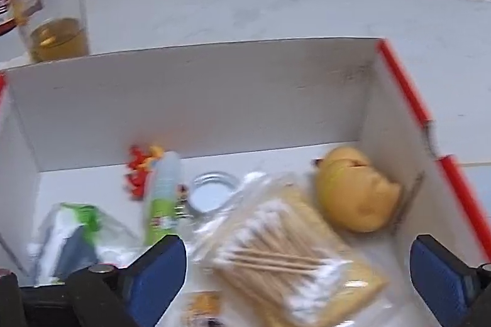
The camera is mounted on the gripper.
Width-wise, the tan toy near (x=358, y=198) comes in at 0.05 m.
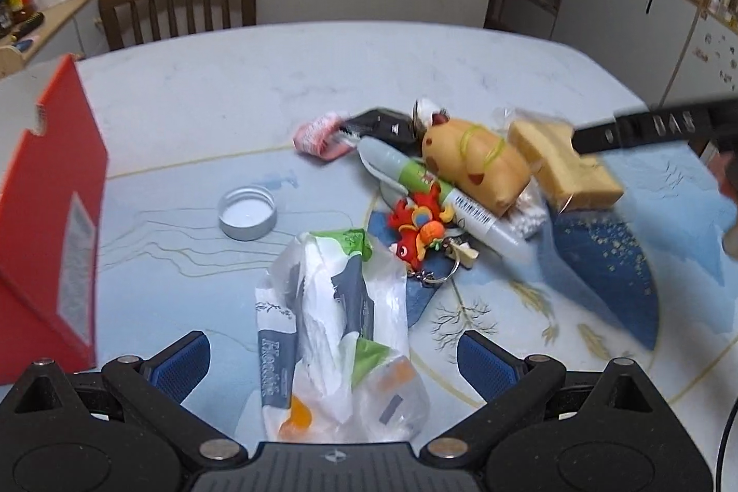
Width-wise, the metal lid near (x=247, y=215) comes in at 0.04 m.
